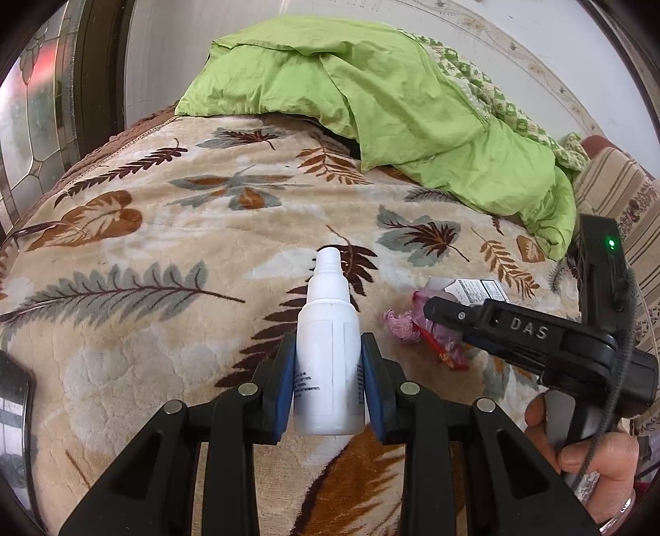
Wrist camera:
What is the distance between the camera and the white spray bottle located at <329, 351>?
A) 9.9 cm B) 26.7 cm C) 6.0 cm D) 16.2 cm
A
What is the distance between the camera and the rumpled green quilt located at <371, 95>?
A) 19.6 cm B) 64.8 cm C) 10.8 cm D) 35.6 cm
D
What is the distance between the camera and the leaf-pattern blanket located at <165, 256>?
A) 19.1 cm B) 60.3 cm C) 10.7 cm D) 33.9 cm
A
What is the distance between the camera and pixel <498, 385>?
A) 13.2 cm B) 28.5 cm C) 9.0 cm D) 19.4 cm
D
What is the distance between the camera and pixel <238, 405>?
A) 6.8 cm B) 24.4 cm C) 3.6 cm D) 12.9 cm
A
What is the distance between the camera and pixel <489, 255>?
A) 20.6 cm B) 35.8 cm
B
